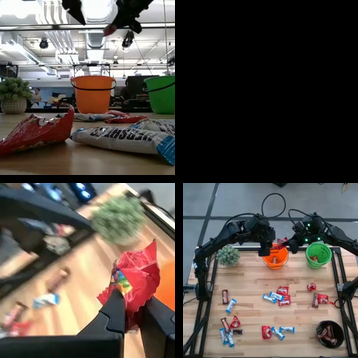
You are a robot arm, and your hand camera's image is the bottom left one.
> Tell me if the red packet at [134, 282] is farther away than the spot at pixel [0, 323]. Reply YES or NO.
NO.
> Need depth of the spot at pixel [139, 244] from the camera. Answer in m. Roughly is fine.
0.54 meters.
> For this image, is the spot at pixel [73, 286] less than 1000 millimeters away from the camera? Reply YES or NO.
YES.
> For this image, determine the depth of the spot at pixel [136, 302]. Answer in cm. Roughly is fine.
9 centimeters.
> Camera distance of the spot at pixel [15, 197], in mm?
131 millimeters.
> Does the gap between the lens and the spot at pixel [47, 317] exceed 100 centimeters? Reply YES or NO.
NO.
